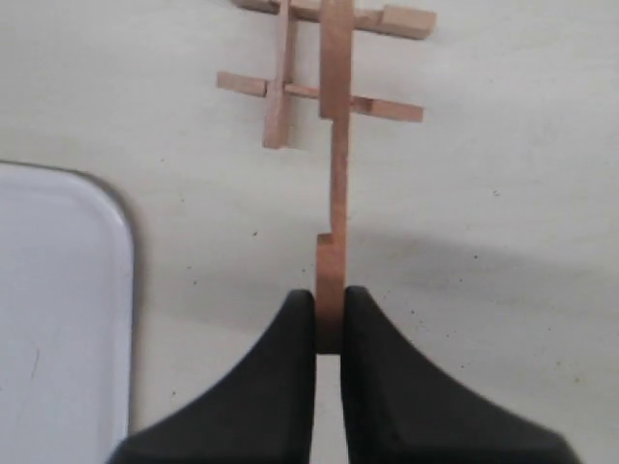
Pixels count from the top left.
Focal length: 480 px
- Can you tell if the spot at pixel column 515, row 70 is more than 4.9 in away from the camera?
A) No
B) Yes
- B) Yes
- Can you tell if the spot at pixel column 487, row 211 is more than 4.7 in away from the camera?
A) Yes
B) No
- A) Yes
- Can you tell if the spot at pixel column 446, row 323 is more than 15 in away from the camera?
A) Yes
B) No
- B) No
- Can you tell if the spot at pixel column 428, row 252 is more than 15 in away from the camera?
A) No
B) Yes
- A) No
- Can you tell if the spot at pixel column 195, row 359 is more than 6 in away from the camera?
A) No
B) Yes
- B) Yes
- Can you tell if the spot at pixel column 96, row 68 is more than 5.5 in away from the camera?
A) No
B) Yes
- B) Yes
